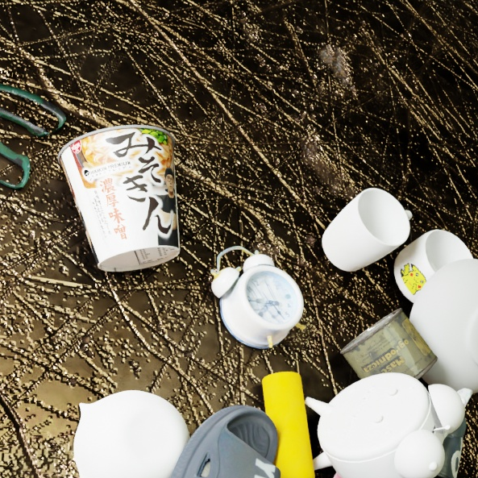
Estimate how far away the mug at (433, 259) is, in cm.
99.1
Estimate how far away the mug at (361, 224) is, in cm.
95.1
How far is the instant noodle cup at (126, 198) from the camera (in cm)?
77.5
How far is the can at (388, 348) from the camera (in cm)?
87.5
